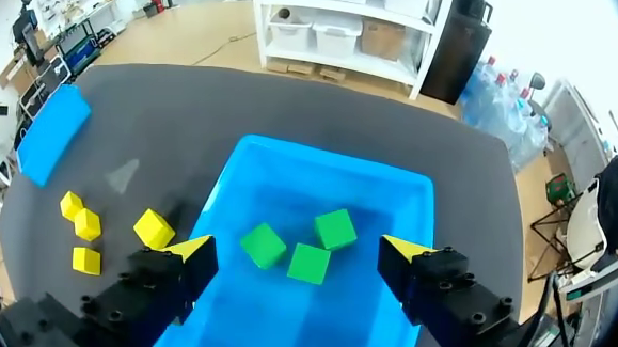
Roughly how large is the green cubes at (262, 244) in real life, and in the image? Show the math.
True span ≈ 3.3 cm
Endpoints: (250, 231), (277, 261)
Apparent span = √((277 − 250)² + (261 − 231)²) = 40 px
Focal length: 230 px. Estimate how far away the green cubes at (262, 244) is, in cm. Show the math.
Depth = focal length × true span / apparent span = 230 × 3.3 / 40 = 19.0 cm
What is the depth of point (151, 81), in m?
0.363
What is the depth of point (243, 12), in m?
2.219
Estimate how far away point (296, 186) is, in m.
0.218
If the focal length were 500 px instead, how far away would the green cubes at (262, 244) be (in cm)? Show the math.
Depth = focal length × true span / apparent span = 500 × 3.3 / 40 = 41.2 cm
